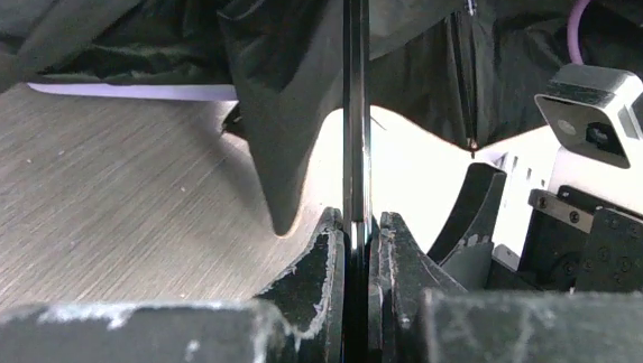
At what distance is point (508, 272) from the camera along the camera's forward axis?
0.251 m

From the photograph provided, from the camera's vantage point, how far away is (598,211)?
0.202 metres

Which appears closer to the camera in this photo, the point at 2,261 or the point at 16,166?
the point at 2,261

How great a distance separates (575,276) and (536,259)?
23 millimetres

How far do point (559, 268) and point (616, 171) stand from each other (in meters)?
0.056

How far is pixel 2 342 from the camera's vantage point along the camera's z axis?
3.5 cm

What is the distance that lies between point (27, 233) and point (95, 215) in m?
0.043

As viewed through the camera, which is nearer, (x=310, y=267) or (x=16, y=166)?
(x=310, y=267)

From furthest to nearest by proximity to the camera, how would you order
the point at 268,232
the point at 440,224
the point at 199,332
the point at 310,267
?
the point at 440,224 > the point at 268,232 > the point at 310,267 > the point at 199,332

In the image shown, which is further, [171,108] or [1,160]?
[171,108]

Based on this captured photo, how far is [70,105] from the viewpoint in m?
0.409

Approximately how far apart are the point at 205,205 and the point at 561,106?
0.301 m

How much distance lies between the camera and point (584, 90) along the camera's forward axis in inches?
7.75

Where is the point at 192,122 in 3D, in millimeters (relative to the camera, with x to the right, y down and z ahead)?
(-117, -55, 461)

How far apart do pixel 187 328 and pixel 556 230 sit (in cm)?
23.6

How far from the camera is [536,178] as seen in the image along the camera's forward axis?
29.01 inches

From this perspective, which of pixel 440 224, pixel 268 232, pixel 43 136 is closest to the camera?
pixel 43 136

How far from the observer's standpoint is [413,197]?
560 mm

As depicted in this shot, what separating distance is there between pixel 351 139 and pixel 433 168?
1.677 feet

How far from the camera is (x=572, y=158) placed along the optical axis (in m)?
0.225

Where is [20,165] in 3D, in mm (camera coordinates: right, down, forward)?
(-210, -12, 365)

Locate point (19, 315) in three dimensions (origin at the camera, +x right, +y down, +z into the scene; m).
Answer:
(-0.021, 0.009, 0.036)

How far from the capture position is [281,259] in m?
0.427
